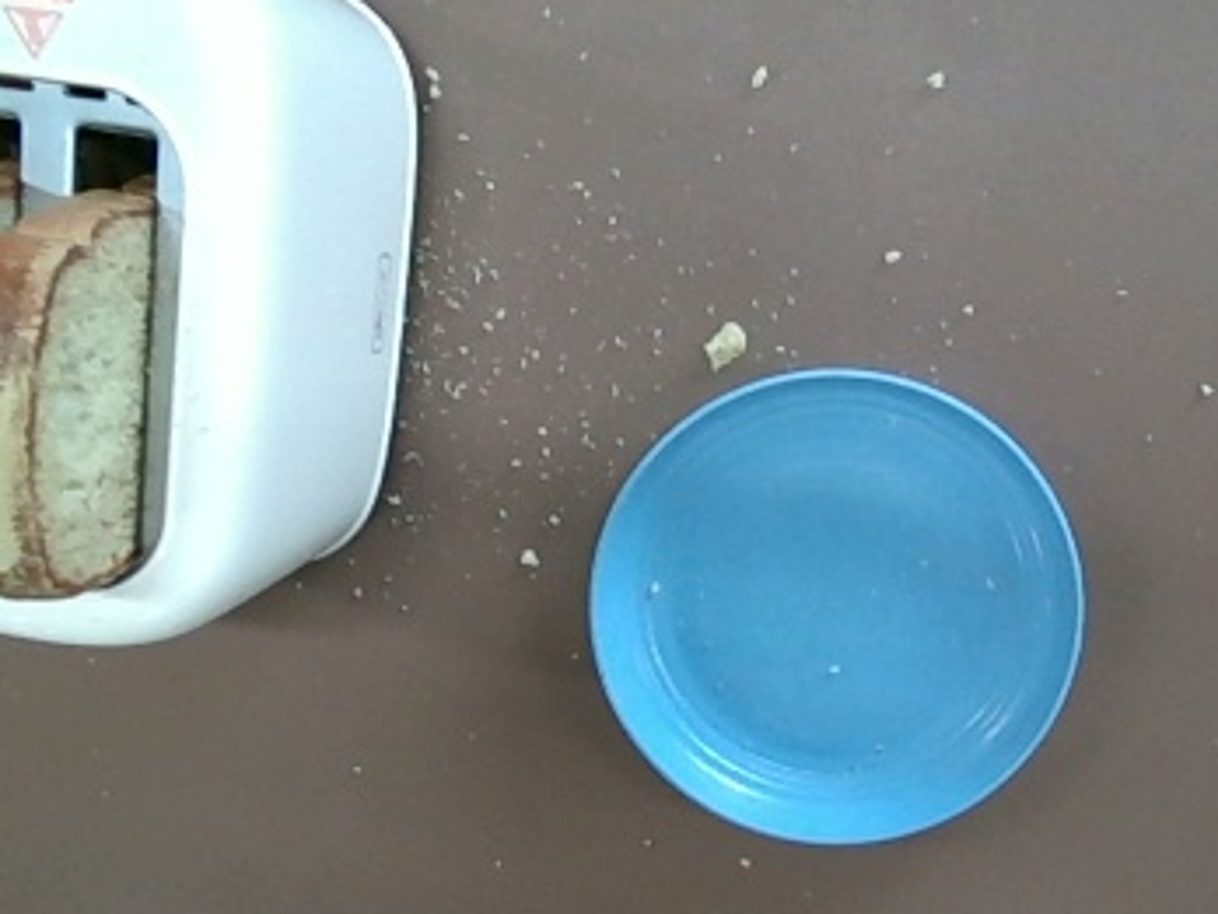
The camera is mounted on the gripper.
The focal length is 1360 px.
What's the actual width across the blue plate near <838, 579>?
About 19.8 centimetres.
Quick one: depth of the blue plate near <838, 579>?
Close to 56.2 centimetres.
